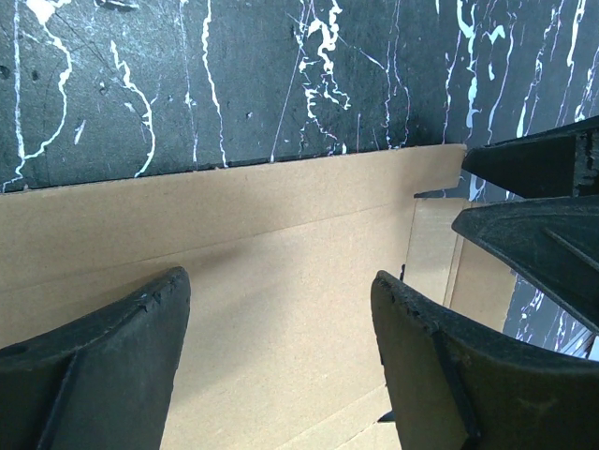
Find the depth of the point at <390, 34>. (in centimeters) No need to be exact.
18cm
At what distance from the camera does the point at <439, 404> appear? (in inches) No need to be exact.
3in
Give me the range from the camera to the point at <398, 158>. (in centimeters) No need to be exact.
21cm
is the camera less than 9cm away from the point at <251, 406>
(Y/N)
N
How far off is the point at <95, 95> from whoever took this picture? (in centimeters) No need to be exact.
11cm
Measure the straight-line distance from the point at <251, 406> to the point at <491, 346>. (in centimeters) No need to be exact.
15cm
